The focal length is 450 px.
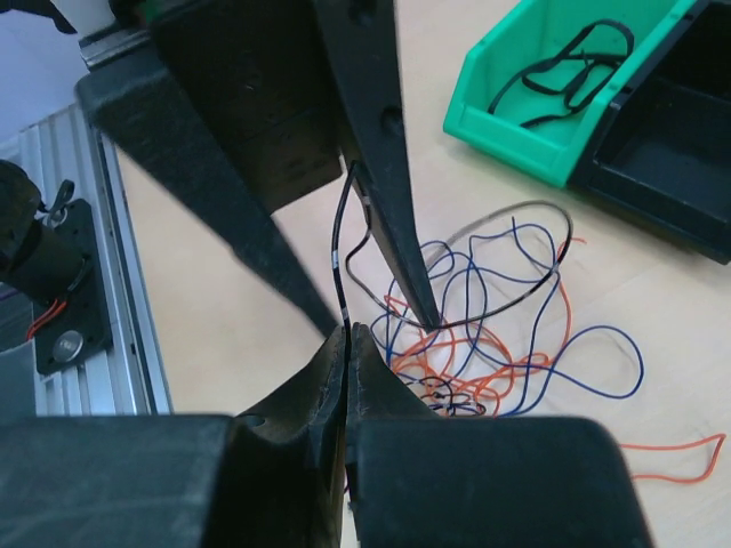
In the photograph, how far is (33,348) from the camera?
42.1 centimetres

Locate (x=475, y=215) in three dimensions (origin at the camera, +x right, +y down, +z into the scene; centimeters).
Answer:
(9.3, -5.3, 38.8)

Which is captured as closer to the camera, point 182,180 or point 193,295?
point 182,180

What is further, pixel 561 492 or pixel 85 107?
pixel 85 107

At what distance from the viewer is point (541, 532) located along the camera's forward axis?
2.9cm

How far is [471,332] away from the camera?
1.117 feet

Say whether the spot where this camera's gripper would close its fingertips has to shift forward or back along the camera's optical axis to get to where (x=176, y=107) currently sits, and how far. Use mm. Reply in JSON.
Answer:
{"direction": "back", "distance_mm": 38}

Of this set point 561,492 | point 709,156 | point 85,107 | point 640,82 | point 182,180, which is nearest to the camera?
point 561,492

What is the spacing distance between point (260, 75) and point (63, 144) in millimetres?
577

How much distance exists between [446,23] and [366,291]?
0.350 m

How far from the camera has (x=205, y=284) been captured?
0.417 meters

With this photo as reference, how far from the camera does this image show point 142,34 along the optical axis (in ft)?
0.359

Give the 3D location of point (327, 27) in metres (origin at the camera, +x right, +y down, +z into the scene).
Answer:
(-0.010, -0.062, 0.112)

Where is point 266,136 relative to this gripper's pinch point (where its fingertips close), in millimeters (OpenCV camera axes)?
(-29, -67, 3)

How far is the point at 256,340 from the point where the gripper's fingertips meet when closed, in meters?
0.246

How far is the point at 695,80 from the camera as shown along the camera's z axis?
1.276 ft

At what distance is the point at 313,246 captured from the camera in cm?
41.0

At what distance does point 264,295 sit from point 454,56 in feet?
1.082

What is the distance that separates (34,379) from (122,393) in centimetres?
10.1

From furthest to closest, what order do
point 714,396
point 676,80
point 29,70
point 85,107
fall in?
point 29,70, point 676,80, point 714,396, point 85,107

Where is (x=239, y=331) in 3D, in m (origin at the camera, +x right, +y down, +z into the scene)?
(-0.109, 0.047, 0.385)

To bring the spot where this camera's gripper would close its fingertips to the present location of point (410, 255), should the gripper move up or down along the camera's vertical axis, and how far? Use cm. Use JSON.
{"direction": "up", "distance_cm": 2.7}

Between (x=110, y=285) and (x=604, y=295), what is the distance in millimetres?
440

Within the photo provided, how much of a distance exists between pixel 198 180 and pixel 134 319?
1.118 feet

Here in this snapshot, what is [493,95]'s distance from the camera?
16.45 inches

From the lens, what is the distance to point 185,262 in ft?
1.426

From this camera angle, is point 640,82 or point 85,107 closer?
point 85,107
